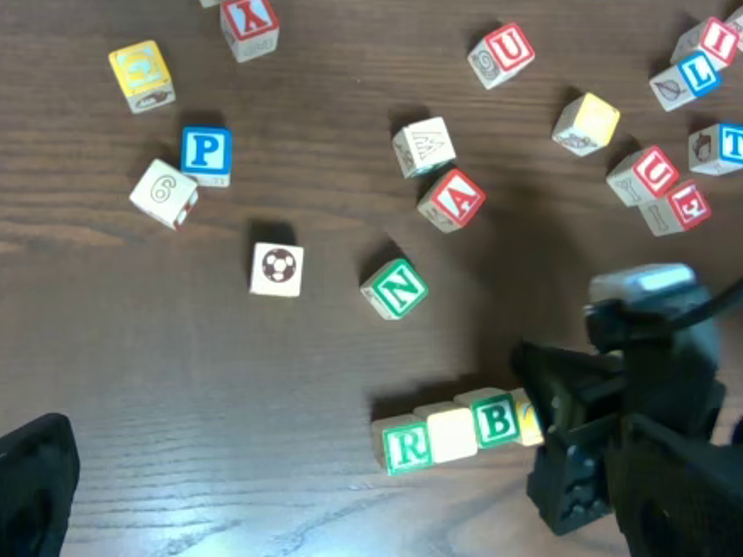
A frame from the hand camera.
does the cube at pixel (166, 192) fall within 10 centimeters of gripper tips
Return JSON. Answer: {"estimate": false}
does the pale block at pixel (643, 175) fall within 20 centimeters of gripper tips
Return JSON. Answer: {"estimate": false}
